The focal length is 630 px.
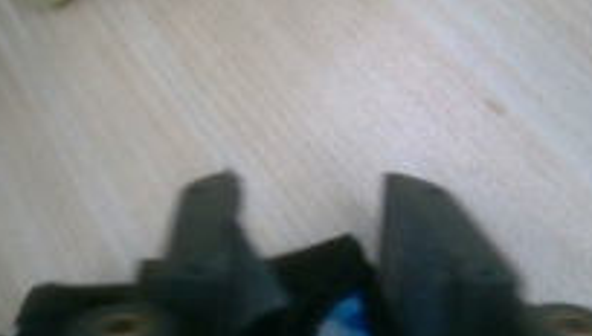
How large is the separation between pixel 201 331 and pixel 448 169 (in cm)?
6.8

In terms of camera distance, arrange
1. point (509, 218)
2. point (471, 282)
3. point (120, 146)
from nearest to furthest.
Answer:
point (471, 282) < point (509, 218) < point (120, 146)

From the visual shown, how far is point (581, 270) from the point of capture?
11.3 cm

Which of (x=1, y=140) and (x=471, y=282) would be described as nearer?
(x=471, y=282)

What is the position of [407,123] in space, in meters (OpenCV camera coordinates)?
(0.022, -0.009, 0.129)

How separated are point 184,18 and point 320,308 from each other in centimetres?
8.9

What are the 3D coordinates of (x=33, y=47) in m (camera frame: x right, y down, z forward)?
(-0.067, -0.031, 0.157)

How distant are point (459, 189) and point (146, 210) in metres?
0.064

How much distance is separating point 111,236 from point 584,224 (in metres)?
0.093

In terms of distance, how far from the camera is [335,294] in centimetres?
8.9

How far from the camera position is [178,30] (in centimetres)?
14.9

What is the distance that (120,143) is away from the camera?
14.1 cm

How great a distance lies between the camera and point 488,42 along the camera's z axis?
132mm

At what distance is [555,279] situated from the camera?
113 millimetres

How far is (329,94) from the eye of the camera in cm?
13.5

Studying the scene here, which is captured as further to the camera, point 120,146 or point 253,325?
point 120,146

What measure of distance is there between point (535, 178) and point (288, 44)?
5.9 centimetres

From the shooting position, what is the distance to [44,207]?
14.0 centimetres

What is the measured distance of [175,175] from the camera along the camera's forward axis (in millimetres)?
136

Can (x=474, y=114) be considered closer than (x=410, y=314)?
No

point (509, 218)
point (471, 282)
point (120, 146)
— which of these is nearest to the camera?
point (471, 282)

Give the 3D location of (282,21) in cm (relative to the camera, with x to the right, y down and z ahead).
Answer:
(-0.3, -3.3, 14.4)
